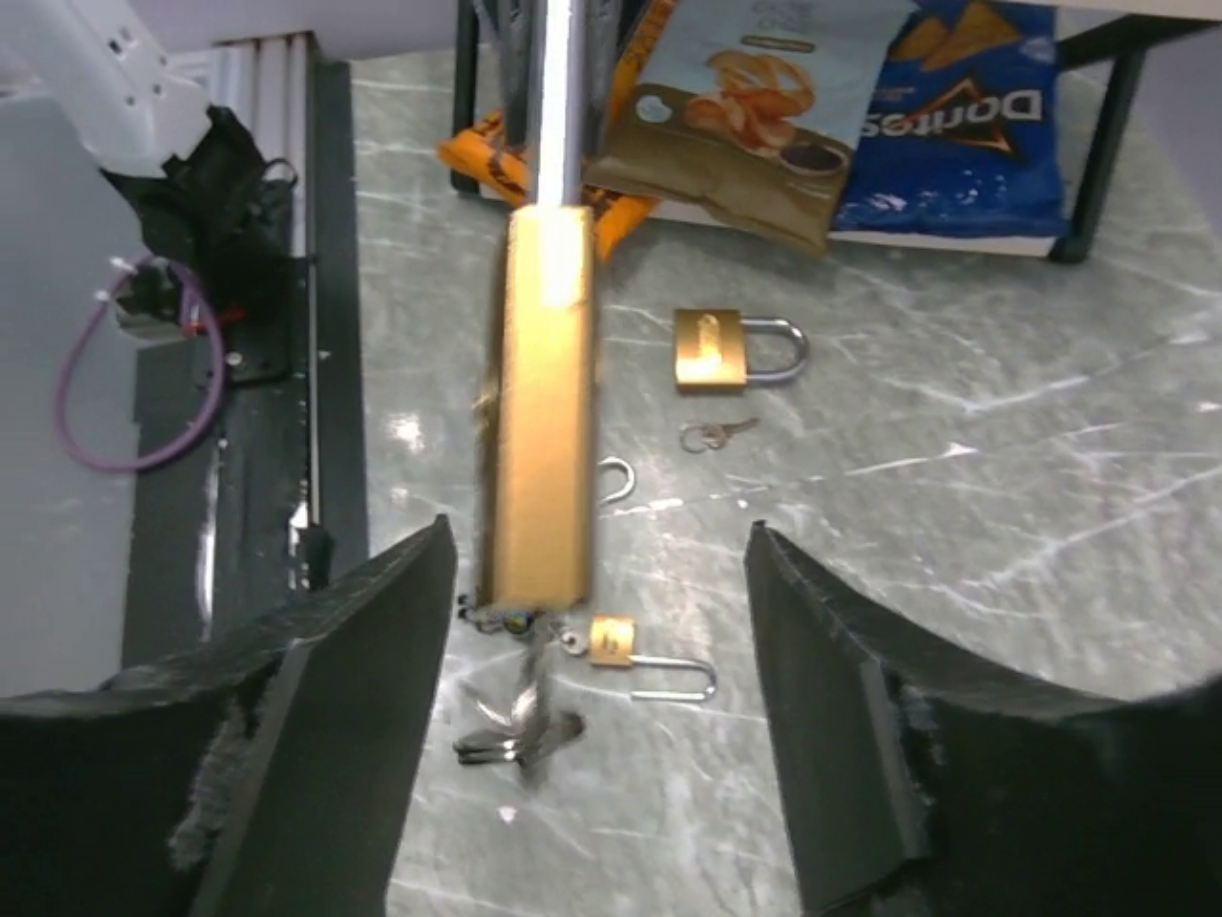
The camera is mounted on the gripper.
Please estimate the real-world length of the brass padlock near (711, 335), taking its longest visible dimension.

0.103 m

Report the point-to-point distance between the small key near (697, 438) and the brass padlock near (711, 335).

0.079 m

